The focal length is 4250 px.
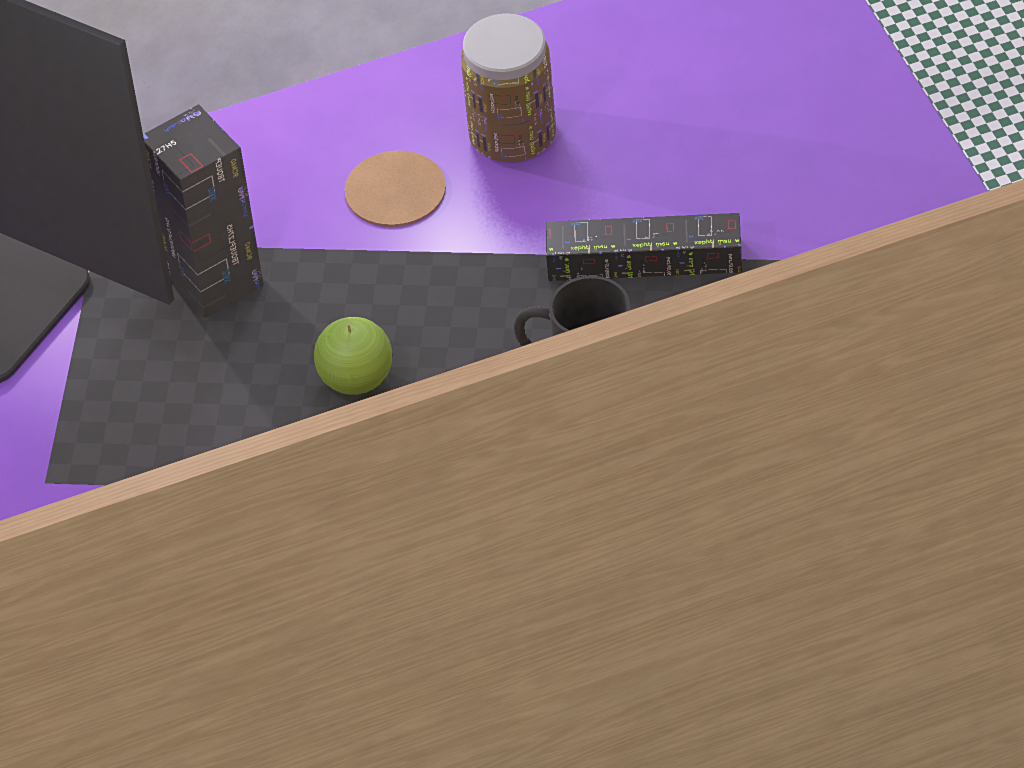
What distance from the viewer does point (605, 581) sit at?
3600 mm

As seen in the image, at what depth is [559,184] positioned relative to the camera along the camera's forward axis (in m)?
4.147

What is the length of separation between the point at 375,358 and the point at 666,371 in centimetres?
57.4

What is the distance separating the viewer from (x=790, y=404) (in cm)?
352.1

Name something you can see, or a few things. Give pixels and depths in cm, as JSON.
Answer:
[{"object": "coaster", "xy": [395, 188], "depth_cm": 415.3}, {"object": "jar", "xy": [508, 88], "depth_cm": 408.5}]

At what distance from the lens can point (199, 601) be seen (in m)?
3.420

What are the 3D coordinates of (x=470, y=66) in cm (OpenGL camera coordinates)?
(-4.0, 30.5, -409.2)

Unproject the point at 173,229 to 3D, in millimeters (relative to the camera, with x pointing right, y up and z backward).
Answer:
(-319, 146, -4009)

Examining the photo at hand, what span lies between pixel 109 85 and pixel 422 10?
2.904 ft

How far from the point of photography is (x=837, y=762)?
392.8 cm

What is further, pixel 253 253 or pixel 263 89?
pixel 263 89

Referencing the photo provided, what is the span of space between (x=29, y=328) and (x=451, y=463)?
772 millimetres

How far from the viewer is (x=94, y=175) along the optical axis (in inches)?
150.20

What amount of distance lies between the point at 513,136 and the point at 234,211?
309 mm

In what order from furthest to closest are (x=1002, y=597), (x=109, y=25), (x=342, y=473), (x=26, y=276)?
(x=109, y=25)
(x=26, y=276)
(x=1002, y=597)
(x=342, y=473)

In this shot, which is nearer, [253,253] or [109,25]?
[253,253]

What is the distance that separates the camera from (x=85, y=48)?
3679mm

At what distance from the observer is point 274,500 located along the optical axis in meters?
3.365
